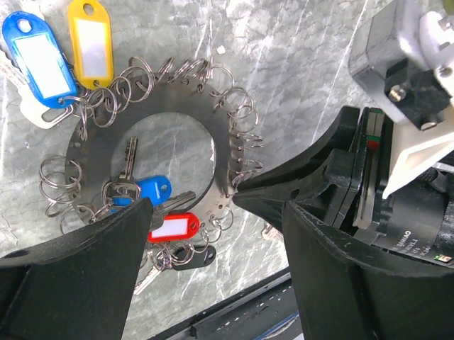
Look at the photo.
### Which horizontal direction does the yellow tag take toward the red key at (x=180, y=226) in this image, right or left?
right

### If the gripper were moved 2 cm forward, would its fingertips stop short of the red key at (x=180, y=226)?
yep

### For horizontal alignment with the stationary gripper, must the blue-tagged key at (x=29, y=37) be moved to the left?
nope

### Does sliding the yellow tag across to the red key at (x=180, y=226) bring it closer to the camera or take it farther from the camera?
farther

### How does the blue-tagged key at (x=29, y=37) compare with the red key at (x=180, y=226) in distance from the camera? Answer farther or closer.
closer

### in the photo, does the yellow tag have to go down or up to get to the red key at (x=180, y=226)?
down

